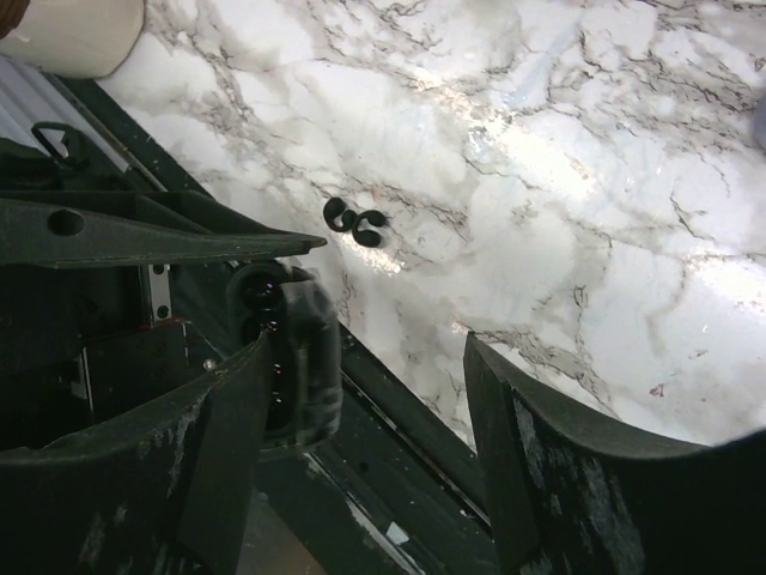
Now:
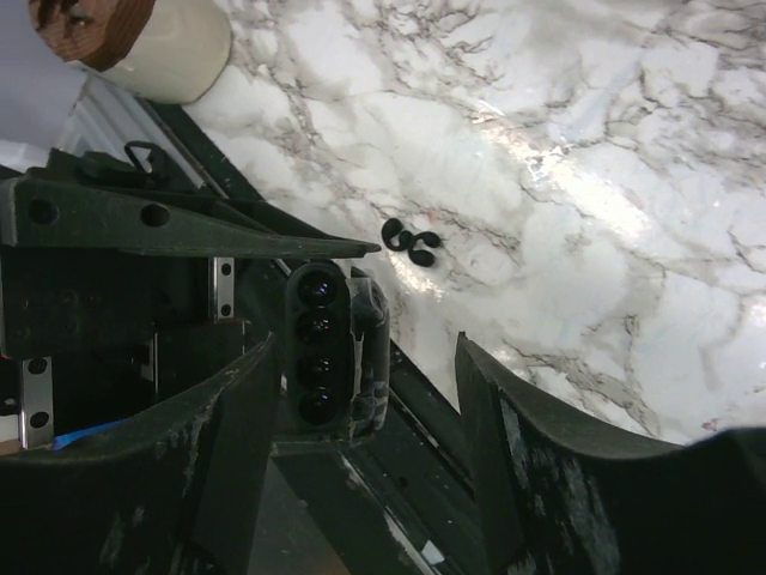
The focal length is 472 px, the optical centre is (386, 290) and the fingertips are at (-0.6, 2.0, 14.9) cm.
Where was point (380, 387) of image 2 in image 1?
[328, 394]
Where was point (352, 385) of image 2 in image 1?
[298, 393]
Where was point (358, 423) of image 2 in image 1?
[306, 432]
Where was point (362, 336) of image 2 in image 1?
[306, 344]
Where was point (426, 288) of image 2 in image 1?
[374, 269]
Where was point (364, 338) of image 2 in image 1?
[308, 345]
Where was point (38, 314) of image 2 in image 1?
out of view
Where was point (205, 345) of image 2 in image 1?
[142, 353]
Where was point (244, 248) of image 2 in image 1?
[175, 253]
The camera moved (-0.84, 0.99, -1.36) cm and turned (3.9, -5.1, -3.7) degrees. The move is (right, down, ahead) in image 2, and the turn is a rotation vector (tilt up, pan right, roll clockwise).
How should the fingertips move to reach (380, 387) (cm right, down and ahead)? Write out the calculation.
Same point in image 1: (328, 394)
Lens distortion: small
Without the rotation = (328, 394) rotated by (-3.9, 5.1, 3.7) degrees = (362, 425)
Parallax in y = 425 − 387 = 38 px
Pixels from centre = 425 − 290 = 135 px
Depth = (focal length × move down − pixels from centre × move ahead) ÷ parallax = (472 × 0.99 − 135 × (-1.36)) ÷ 38 = (467.28 − (-183.6)) ÷ 38 = 650.88 ÷ 38 = 17.1 cm
Right of the camera = (x − centre x) × depth ÷ focal length = (380 − 386) × 17.1 ÷ 472 = -0.2 cm
Down from the camera = (y − centre y) × depth ÷ focal length = (387 − 290) × 17.1 ÷ 472 = 3.5 cm
From the fingertips = (right, down, depth) − fingertips = (-0.2, 3.5, 17.1) − (-0.6, 2.0, 14.9) = (0.4, 1.5, 2.2) cm
Between the fingers? no
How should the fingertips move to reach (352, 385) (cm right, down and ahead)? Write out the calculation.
Same point in image 1: (298, 393)
Lens distortion: small
Without the rotation = (298, 393) rotated by (-3.9, 5.1, 3.7) degrees = (332, 421)
Parallax in y = 421 − 385 = 36 px
Pixels from centre = 421 − 290 = 131 px
Depth = (focal length × move down − pixels from centre × move ahead) ÷ parallax = (472 × 0.99 − 131 × (-1.36)) ÷ 36 = (467.28 − (-178.16)) ÷ 36 = 645.44 ÷ 36 = 17.9 cm
Right of the camera = (x − centre x) × depth ÷ focal length = (352 − 386) × 17.9 ÷ 472 = -1.3 cm
Down from the camera = (y − centre y) × depth ÷ focal length = (385 − 290) × 17.9 ÷ 472 = 3.6 cm
From the fingertips = (right, down, depth) − fingertips = (-1.3, 3.6, 17.9) − (-0.6, 2.0, 14.9) = (-0.7, 1.6, 3.0) cm
Between the fingers? no
